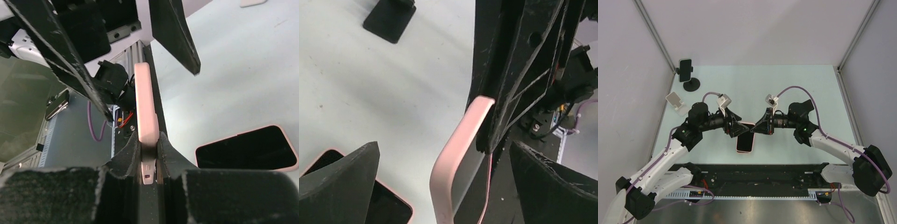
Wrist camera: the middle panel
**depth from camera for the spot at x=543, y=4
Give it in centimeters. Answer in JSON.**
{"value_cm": 14.9}

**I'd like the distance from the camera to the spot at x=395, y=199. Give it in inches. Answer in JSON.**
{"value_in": 13.7}

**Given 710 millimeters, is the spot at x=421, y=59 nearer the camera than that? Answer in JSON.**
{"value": true}

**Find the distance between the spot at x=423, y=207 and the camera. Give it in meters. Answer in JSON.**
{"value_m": 0.367}

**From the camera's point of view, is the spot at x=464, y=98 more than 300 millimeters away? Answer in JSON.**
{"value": true}

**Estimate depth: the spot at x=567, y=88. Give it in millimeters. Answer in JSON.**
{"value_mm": 462}

